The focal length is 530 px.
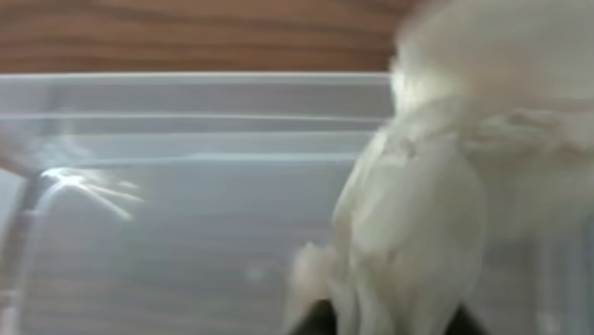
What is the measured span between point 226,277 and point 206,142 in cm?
7.9

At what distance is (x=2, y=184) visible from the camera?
1.065ft

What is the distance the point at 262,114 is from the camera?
313 millimetres

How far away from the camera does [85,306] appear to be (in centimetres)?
31.4

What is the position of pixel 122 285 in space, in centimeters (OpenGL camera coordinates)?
(-9.4, -6.4, -31.1)

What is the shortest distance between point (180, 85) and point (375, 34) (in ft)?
0.388

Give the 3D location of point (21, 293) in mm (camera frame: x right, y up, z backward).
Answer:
(-153, -70, -328)

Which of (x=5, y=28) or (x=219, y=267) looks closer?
(x=219, y=267)

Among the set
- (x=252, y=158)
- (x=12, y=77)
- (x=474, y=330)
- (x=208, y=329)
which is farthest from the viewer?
(x=12, y=77)

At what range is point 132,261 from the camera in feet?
1.032

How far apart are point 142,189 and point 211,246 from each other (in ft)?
0.191

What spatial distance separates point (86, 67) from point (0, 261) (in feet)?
0.424

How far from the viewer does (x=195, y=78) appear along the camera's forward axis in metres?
0.333

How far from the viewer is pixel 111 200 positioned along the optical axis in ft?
1.085

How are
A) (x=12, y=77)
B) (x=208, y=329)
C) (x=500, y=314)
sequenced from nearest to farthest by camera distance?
1. (x=500, y=314)
2. (x=208, y=329)
3. (x=12, y=77)

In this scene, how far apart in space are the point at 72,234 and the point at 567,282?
0.899 ft

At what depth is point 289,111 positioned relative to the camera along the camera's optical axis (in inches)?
12.23

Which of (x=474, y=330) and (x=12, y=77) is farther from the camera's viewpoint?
(x=12, y=77)

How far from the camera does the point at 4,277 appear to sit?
334mm

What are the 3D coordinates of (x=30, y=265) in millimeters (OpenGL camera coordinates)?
(-151, -56, -332)

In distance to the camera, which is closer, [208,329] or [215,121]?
[208,329]

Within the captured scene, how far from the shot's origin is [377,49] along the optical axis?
0.314 m

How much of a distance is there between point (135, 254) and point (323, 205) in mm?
110
